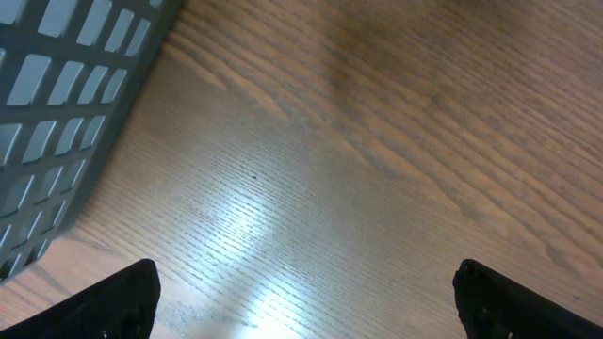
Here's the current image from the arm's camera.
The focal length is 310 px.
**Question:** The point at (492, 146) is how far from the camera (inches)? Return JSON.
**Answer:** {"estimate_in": 9.7}

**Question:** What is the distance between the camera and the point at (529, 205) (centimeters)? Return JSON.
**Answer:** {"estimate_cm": 25.1}

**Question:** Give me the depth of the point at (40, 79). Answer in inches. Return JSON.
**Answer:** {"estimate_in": 5.6}

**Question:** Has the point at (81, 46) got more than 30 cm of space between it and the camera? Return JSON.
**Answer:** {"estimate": false}

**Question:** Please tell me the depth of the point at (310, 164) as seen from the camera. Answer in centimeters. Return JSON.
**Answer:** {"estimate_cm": 25.8}

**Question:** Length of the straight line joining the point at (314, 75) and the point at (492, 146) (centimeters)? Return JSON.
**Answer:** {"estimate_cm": 15.5}

